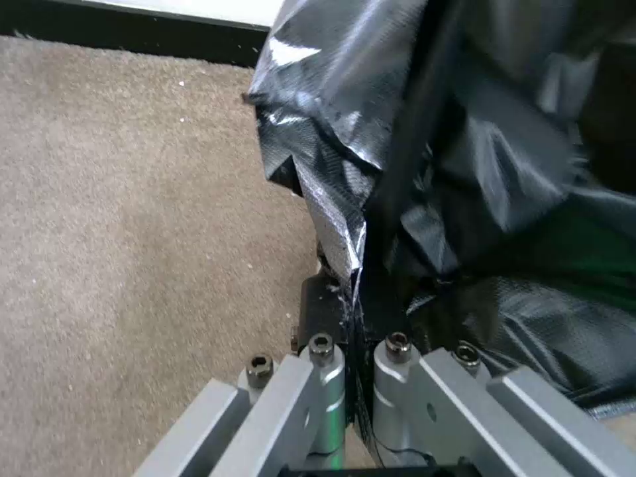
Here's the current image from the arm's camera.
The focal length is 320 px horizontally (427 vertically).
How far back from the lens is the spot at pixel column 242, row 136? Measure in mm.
Approximately 467 mm.
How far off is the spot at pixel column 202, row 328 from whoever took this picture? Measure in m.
Approximately 0.335 m.
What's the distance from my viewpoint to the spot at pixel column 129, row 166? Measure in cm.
Approximately 41.1 cm.
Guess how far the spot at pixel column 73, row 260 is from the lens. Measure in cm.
Approximately 34.5 cm.
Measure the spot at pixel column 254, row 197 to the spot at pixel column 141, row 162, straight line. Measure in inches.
Approximately 5.9 in.
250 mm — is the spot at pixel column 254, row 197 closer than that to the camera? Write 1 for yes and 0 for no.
0
